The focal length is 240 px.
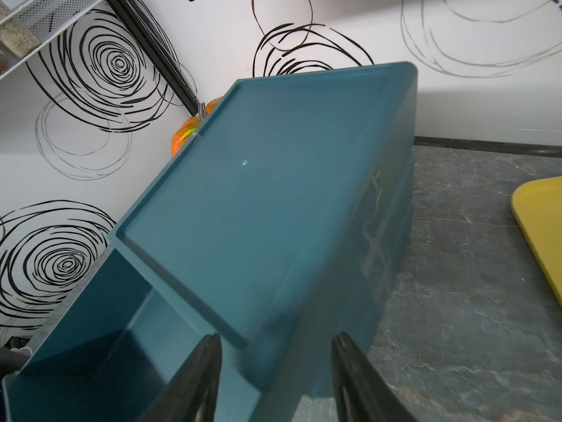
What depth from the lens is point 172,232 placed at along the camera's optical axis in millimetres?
175

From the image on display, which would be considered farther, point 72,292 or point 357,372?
point 72,292

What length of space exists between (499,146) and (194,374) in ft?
1.53

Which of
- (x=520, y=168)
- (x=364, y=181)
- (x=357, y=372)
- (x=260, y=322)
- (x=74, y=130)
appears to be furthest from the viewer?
(x=74, y=130)

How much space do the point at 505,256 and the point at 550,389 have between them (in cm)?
11.7

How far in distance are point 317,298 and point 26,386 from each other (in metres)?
0.23

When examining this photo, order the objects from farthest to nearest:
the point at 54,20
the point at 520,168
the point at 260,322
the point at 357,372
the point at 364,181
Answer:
the point at 54,20, the point at 520,168, the point at 364,181, the point at 260,322, the point at 357,372

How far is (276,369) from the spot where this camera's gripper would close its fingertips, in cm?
1.3

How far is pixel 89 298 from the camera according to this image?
200 millimetres

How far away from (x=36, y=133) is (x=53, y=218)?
18.7cm

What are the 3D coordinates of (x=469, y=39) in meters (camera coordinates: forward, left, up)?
(0.307, -0.240, 0.204)

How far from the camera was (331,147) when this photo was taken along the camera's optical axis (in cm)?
15.4

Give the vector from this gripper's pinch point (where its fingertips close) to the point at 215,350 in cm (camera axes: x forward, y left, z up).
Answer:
(-1.3, 2.1, 0.5)

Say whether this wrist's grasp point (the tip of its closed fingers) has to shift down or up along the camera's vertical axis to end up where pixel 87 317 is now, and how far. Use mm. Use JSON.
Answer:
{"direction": "down", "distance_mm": 37}

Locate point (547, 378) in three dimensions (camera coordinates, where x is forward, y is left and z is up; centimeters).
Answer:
(21.7, -23.7, -13.9)

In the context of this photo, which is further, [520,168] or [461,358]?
[520,168]

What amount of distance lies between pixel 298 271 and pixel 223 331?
45 mm

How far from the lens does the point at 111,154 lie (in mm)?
629

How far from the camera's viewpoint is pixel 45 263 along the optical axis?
577 mm

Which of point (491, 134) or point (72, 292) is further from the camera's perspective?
point (72, 292)

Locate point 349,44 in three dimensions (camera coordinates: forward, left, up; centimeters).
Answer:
(38.9, -11.1, 25.5)

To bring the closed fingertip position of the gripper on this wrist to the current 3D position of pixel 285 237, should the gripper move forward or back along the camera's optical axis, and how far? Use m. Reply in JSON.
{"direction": "forward", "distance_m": 0.036}

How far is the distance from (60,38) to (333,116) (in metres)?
0.69

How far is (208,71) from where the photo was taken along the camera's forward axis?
63.0 centimetres

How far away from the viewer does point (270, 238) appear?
0.14 metres

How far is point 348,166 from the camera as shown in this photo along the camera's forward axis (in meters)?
0.14

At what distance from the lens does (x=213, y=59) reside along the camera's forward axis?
0.59m
